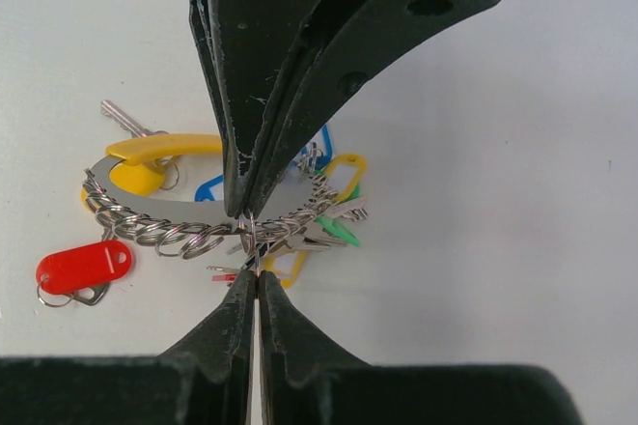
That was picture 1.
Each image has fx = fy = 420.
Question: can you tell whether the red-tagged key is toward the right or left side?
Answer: left

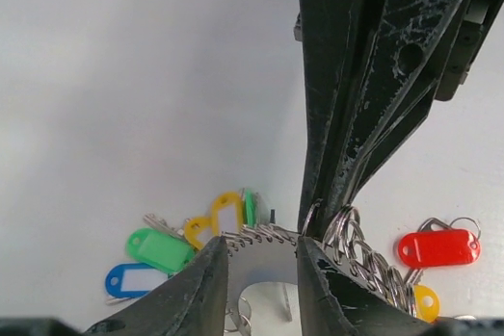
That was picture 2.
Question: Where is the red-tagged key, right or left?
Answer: right

